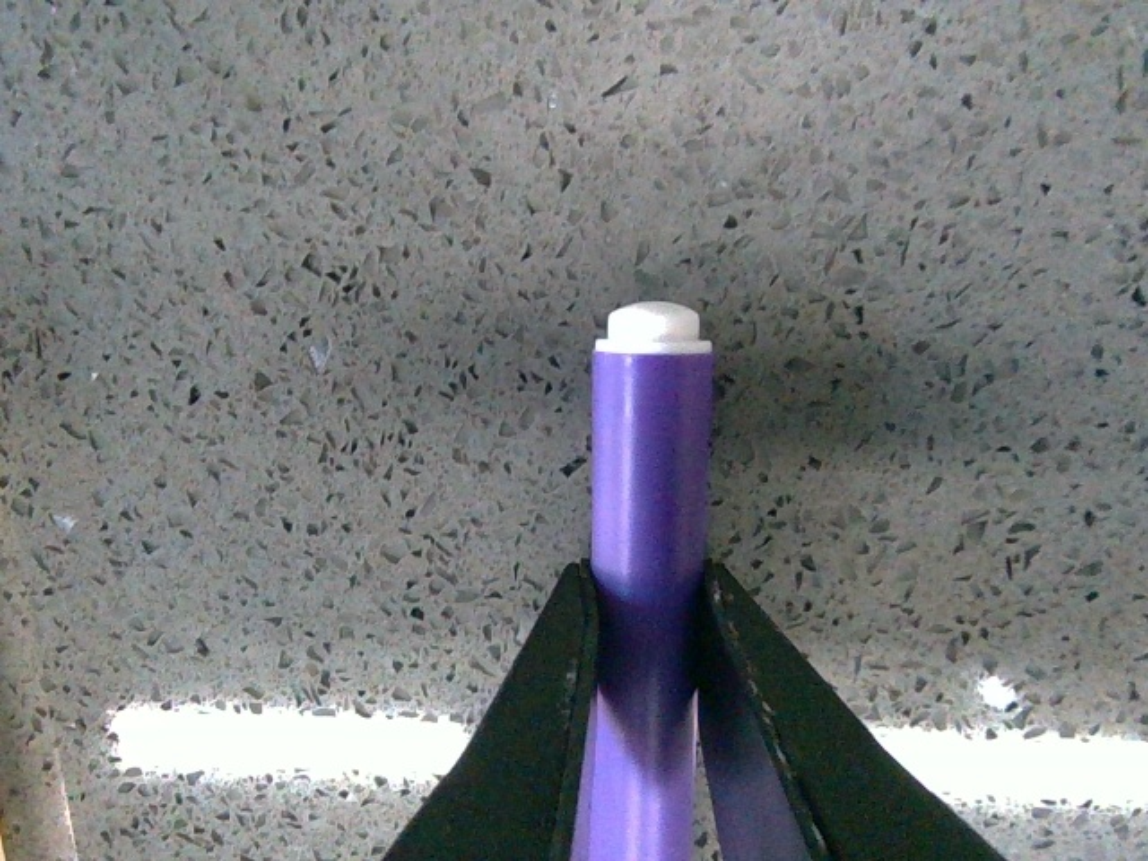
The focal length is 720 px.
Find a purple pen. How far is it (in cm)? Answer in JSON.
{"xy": [652, 357], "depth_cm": 8.7}
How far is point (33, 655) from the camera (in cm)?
11.4
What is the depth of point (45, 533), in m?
0.110
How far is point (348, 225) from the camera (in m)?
0.100
